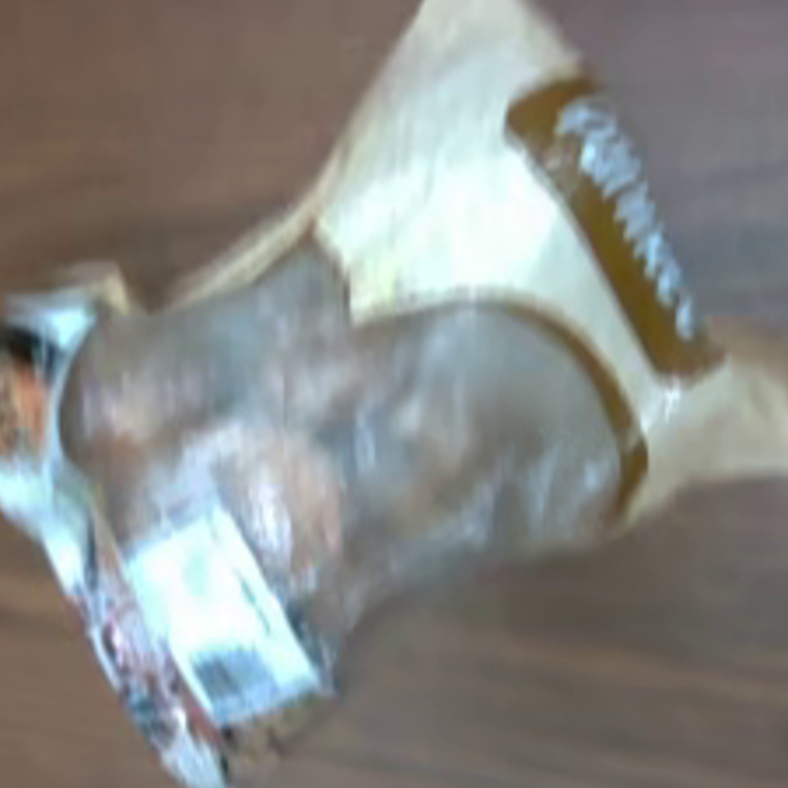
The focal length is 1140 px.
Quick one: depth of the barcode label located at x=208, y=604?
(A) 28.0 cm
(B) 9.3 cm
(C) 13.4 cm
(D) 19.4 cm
A
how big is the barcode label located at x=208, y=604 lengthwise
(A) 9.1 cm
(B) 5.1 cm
B
